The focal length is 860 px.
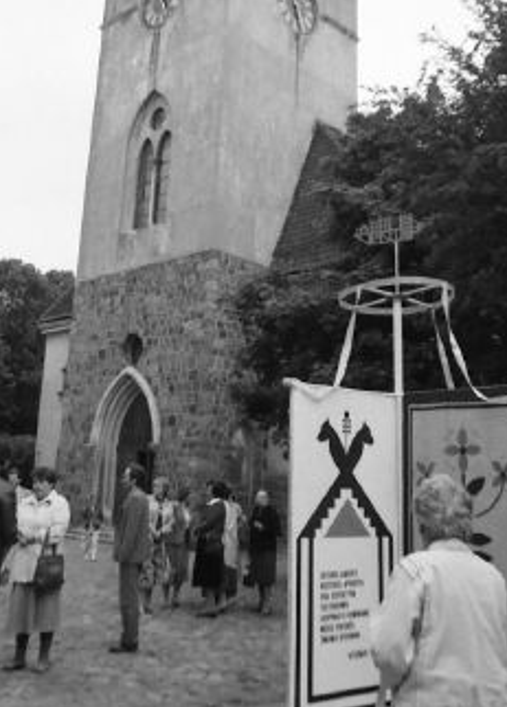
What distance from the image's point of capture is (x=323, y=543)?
587cm

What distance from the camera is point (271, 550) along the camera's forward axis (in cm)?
1240

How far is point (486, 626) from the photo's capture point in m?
3.20

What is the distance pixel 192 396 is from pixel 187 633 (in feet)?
36.3

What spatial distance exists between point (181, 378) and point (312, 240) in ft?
16.1

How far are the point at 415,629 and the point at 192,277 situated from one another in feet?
62.4

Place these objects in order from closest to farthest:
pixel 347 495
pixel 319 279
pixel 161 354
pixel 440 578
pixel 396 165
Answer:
pixel 440 578 → pixel 347 495 → pixel 396 165 → pixel 319 279 → pixel 161 354

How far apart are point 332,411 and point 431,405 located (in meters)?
0.90

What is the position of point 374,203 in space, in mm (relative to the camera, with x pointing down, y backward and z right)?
(-2666, -15117, 2130)

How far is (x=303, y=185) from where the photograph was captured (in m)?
23.6

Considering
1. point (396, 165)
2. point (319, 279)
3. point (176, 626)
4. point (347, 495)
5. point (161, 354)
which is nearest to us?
point (347, 495)

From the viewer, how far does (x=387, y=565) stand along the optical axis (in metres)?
6.23

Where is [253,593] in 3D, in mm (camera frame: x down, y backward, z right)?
(3738, -13951, -8)

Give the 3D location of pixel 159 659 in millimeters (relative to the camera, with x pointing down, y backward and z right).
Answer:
(2950, -8661, -922)

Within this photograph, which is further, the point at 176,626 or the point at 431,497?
the point at 176,626

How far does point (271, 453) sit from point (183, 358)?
10.6 feet

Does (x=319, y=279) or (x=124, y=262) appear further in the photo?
(x=124, y=262)

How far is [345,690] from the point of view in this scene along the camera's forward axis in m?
5.97

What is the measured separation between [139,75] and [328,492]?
21171 millimetres

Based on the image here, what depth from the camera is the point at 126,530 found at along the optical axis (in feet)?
30.3

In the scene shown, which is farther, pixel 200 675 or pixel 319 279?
pixel 319 279

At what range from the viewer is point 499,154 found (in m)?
9.60

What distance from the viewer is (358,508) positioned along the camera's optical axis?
20.0ft
